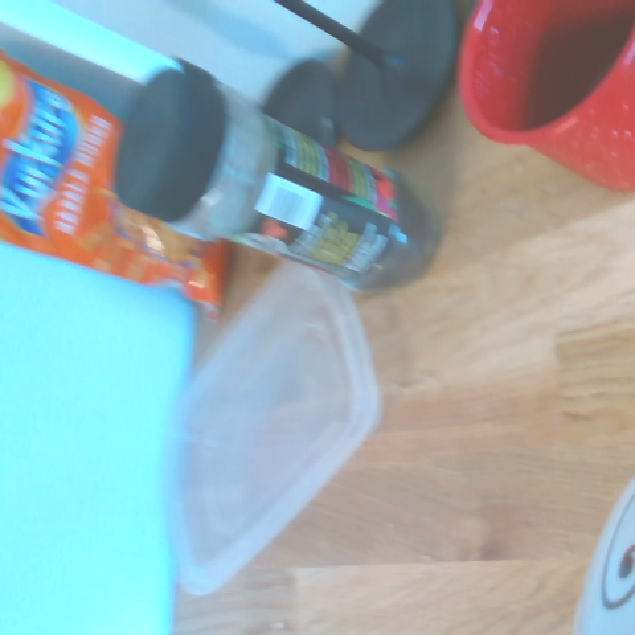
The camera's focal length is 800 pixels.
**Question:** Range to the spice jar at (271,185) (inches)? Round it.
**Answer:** 15 inches

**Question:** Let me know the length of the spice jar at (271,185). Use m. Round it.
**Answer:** 0.17 metres

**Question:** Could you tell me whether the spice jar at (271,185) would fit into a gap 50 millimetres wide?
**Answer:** no

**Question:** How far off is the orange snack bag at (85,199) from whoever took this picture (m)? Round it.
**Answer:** 0.59 metres

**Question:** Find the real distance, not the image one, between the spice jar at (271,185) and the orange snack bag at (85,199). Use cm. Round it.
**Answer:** 27 centimetres

